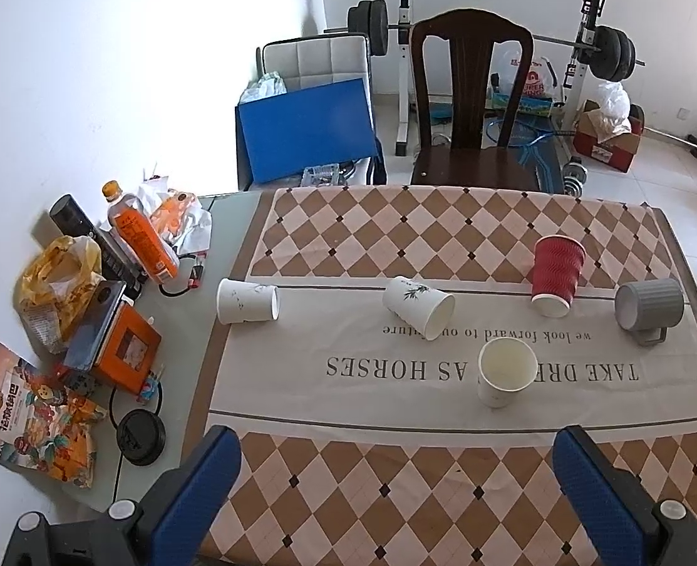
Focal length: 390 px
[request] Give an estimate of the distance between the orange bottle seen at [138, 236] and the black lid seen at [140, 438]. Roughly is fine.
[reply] about 34 cm
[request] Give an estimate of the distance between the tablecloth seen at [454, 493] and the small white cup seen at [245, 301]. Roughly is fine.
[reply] about 42 cm
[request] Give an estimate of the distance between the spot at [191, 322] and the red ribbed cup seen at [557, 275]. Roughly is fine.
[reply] about 63 cm
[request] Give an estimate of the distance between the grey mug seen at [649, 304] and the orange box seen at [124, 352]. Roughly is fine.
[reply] about 84 cm
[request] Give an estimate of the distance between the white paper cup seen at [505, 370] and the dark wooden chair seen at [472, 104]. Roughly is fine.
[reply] about 115 cm
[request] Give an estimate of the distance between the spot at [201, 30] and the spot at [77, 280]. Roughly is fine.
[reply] about 80 cm
